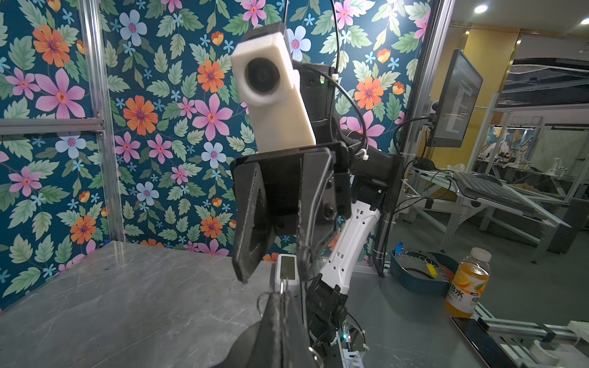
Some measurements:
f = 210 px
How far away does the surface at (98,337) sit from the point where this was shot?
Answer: 450 mm
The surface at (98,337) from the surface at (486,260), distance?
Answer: 975 mm
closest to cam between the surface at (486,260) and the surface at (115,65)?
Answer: The surface at (486,260)
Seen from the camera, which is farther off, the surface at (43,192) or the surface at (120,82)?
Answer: The surface at (120,82)
